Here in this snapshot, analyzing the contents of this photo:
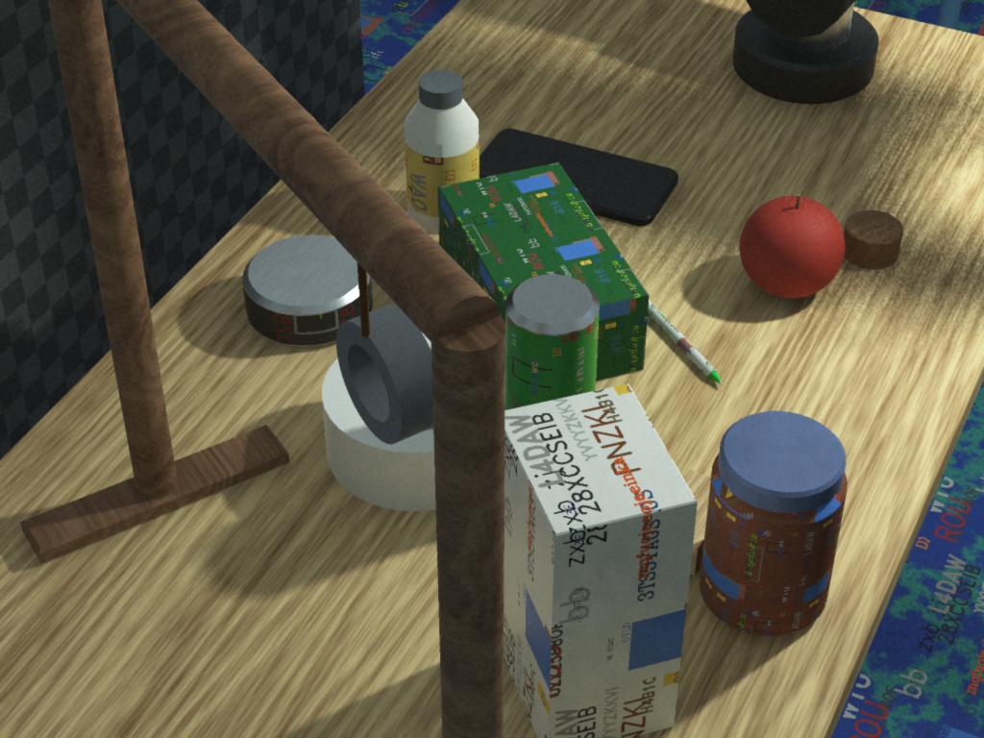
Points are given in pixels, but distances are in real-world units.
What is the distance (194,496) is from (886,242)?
504mm

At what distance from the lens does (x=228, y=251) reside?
50.04 inches

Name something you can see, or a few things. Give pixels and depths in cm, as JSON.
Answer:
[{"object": "phone", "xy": [589, 171], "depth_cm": 133.1}, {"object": "can", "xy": [302, 290], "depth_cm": 118.1}]

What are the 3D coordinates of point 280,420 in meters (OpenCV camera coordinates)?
(-0.133, 0.032, 1.138)

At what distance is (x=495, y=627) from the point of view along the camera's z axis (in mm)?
680

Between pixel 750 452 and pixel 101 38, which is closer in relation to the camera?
pixel 101 38

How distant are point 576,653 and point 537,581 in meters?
0.043

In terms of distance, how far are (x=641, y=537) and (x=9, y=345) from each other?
2.371 feet

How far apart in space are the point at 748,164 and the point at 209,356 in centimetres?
43.7

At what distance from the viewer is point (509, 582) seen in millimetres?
939

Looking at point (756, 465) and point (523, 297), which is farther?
point (523, 297)

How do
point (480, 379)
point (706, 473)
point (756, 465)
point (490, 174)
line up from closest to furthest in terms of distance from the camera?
point (480, 379) < point (756, 465) < point (706, 473) < point (490, 174)

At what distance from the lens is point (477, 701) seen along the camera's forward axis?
0.702 meters

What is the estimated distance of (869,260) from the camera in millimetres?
1250

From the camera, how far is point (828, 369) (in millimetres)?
1175

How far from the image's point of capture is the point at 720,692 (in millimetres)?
974

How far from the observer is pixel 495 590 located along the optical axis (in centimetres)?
66.6

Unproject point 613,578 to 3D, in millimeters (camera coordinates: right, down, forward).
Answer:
(58, 100, 862)
